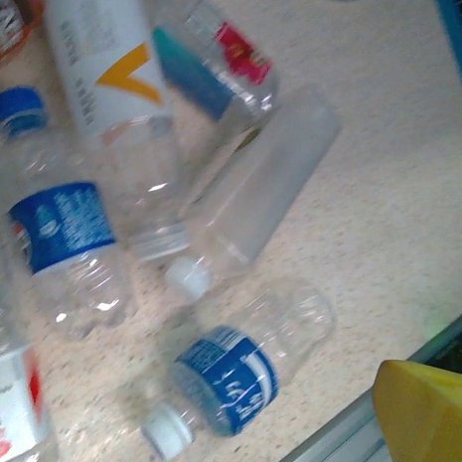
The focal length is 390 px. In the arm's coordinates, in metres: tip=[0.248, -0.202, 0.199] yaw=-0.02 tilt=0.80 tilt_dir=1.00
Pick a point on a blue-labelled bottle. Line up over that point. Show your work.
Blue-labelled bottle: at (227, 382)
Going straight down, the gripper lands at: (49, 336)
Offset right in the image: about 0.099 m
Offset up in the image: about -0.027 m
Image right, in the arm's axes = (cos(yaw), sin(yaw)) = (cos(-0.02), sin(-0.02)) = (1.000, -0.020)
Image up, in the arm's axes = (-sin(yaw), cos(yaw)) = (0.020, 1.000)
Move = offset right * image right + offset up * image up = 0.099 * (1.000, -0.020) + (-0.027) * (0.020, 1.000) = (0.098, -0.029) m
New position = tip + move = (0.248, -0.202) + (0.098, -0.029) = (0.346, -0.231) m
Distance to move = sqrt(0.098^2 + (-0.029)^2) = 0.102 m
Lined up already (within 0.02 m)? 0.102 >= 0.02, so no
